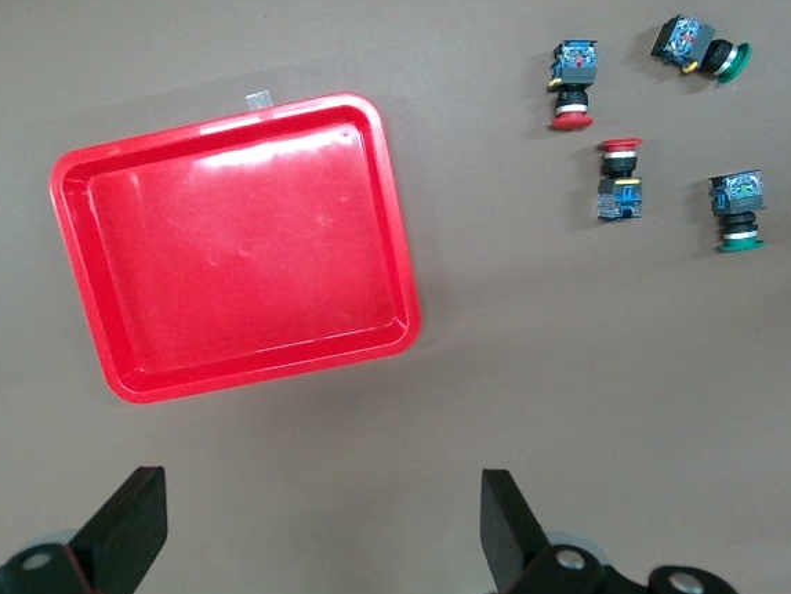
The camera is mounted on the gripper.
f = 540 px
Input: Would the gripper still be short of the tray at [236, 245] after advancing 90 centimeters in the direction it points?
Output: No
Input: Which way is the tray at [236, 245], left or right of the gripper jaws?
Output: Left
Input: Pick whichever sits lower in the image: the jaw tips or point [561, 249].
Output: The jaw tips
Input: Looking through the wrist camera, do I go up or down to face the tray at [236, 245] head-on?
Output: Up
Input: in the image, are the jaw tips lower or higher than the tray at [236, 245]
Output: Lower
